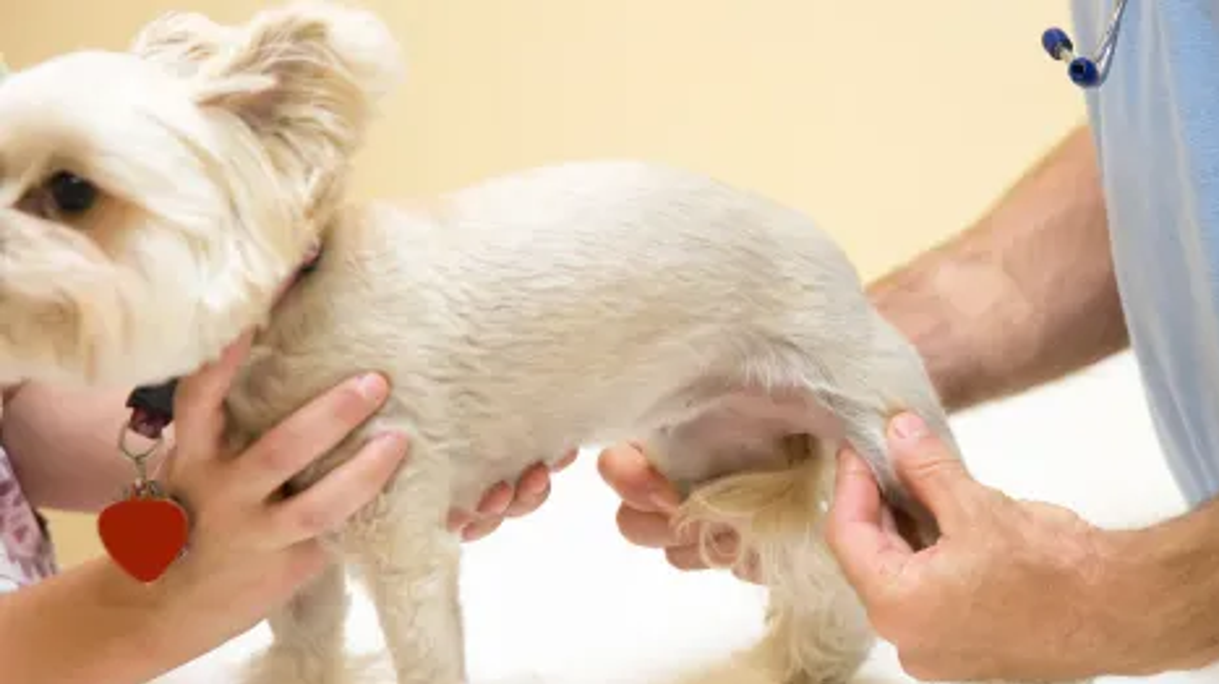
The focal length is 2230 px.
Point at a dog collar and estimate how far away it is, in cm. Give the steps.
Pixel: (163, 395)
Edges: (131, 429), (319, 251)
Size in pixels = √((319 - 131)² + (429 - 251)²) = 259 px
Actual size ≈ 10.1 cm
Distance = focal length × actual size / size in pixels = 2230 × 10.1 / 259 = 87.0 cm
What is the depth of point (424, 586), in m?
0.86
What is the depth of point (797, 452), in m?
1.03
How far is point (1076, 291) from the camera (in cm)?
114.5
